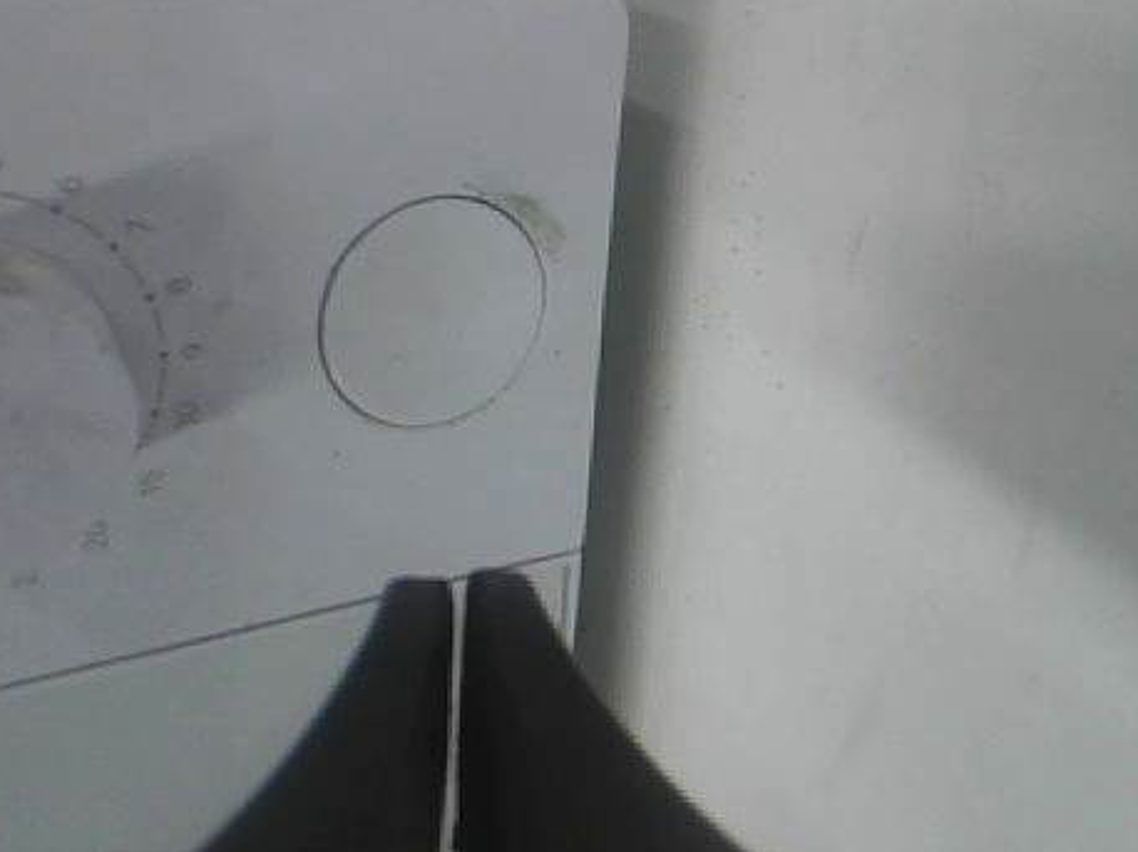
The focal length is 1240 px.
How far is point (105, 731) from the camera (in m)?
0.180
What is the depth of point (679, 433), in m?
0.205
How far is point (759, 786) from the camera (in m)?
0.194
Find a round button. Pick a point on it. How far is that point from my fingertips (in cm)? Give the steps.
Where the fingertips would meet: pixel (449, 664), depth ≈ 12.0 cm
Round button: pixel (436, 314), depth ≈ 17.7 cm
Forward = object depth - fingertip depth = 17.7 - 12.0 = 5.7 cm
Right of the fingertips ≈ -0.2 cm
Down from the fingertips ≈ -3.5 cm
Distance = √(forward² + right² + down²) = √(5.7² + (-0.2)² + (-3.5)²) = 6.7 cm
